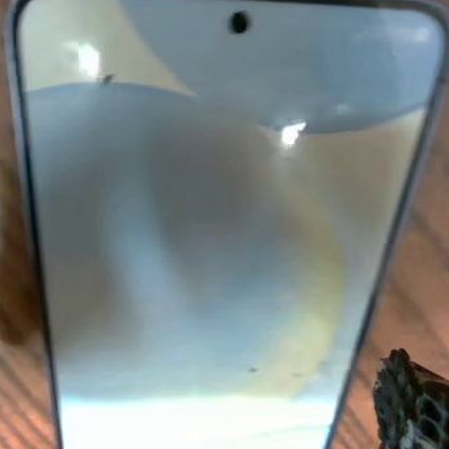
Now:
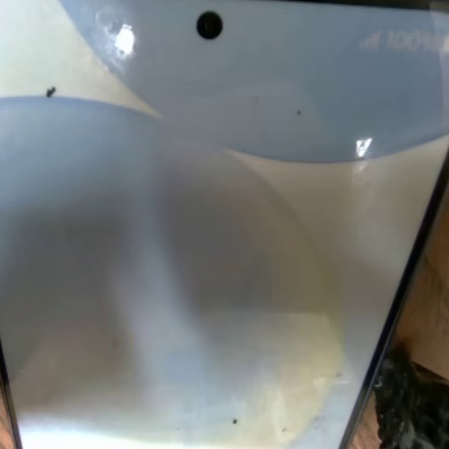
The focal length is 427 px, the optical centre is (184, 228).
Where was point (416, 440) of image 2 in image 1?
on the gripper
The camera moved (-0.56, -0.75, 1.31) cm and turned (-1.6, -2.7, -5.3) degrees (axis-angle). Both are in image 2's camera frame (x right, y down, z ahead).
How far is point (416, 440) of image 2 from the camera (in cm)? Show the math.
Match in image 1: it moves with the camera, so can't triangulate
Depth by eye ≈ 8.4 cm
